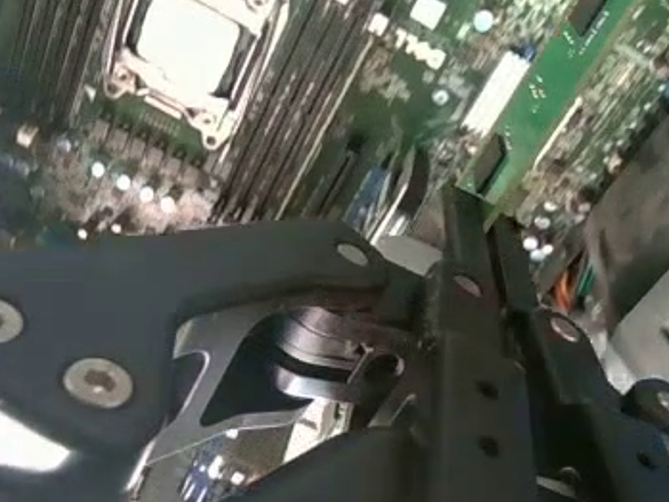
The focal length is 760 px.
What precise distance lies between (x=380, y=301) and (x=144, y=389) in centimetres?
5.0

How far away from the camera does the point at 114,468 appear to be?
73 millimetres

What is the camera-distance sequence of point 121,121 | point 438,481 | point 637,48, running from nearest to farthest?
point 438,481 < point 637,48 < point 121,121

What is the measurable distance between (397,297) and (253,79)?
0.287m

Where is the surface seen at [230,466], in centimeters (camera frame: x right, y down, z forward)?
(-5.1, 10.8, 38.6)

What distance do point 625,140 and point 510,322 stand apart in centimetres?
27.1

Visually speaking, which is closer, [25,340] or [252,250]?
[25,340]

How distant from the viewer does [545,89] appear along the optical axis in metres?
0.166

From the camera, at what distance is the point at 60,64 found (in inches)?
16.08

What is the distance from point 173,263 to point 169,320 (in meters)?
0.011

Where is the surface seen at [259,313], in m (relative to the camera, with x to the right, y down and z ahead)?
(-0.010, 0.008, 0.103)

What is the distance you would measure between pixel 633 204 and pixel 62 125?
0.299 m

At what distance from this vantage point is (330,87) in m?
0.386

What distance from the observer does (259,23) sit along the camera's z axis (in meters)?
0.372

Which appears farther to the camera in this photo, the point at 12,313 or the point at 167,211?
the point at 167,211

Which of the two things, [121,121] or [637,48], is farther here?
[121,121]

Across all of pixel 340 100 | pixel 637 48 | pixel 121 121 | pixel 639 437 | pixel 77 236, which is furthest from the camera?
pixel 77 236

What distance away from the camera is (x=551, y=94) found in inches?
6.43

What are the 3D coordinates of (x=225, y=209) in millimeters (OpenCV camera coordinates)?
(-59, -23, 432)

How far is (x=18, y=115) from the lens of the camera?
421 millimetres

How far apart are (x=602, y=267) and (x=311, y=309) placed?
9.82 inches

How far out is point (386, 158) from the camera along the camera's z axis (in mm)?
399

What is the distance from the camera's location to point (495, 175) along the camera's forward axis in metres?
0.167
